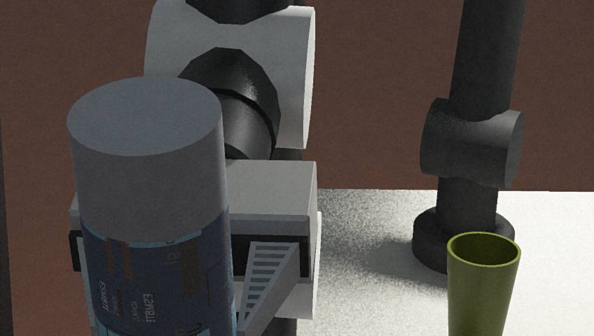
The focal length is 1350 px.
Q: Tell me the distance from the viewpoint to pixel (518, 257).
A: Approx. 1.19 meters.
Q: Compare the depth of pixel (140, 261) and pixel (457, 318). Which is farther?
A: Pixel (457, 318).
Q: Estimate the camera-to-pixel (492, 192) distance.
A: Approx. 1.35 meters.
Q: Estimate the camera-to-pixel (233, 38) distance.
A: Approx. 0.74 meters.
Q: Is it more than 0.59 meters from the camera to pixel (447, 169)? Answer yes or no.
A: Yes.
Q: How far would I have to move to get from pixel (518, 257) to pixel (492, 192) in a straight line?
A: Approx. 0.17 meters.
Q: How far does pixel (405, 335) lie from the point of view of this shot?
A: Approx. 1.26 meters.
